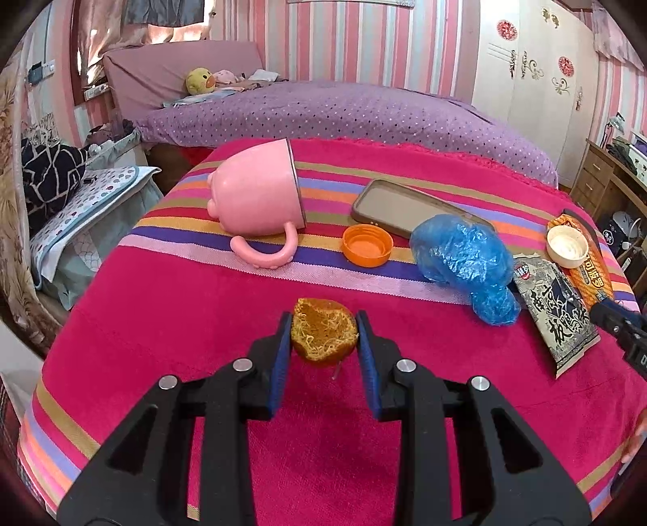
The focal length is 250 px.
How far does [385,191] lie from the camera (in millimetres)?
259

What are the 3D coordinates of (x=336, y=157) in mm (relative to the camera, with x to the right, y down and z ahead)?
(17, -131, 308)

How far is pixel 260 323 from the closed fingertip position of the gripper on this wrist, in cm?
4.4

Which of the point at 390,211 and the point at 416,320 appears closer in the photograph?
the point at 416,320

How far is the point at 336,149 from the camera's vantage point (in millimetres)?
319

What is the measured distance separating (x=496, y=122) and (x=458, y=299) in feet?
4.94

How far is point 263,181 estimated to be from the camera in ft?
0.55

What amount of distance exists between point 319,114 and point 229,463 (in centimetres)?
97.2

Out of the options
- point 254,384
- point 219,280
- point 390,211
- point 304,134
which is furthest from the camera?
point 304,134

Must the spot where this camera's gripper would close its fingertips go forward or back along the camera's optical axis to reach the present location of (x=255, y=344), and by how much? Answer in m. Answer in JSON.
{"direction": "back", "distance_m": 0.041}

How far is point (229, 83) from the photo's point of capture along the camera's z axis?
1.55 metres

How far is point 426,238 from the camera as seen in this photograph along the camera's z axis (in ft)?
0.53

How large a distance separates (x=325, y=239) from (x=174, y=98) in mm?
1764

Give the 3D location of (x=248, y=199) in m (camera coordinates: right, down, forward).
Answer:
(-0.054, -0.042, 0.172)

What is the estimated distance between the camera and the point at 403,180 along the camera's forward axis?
0.918ft

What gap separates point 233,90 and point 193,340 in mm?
1904

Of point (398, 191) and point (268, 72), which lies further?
point (268, 72)

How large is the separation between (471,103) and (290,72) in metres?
1.95

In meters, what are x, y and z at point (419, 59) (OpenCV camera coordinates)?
(1.011, -2.088, 1.875)

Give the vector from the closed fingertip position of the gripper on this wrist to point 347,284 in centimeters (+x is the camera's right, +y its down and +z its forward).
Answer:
(1.8, -1.6, 4.5)

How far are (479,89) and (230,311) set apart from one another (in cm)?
245.1

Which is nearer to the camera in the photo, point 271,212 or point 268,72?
point 271,212

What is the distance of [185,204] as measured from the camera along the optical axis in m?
0.24

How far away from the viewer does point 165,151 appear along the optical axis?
0.99 metres

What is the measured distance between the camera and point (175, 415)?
5.0cm

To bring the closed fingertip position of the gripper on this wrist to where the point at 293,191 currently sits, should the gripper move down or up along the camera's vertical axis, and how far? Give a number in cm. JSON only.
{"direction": "up", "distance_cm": 8.1}

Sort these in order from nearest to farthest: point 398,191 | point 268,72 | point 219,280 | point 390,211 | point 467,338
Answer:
point 467,338, point 219,280, point 390,211, point 398,191, point 268,72
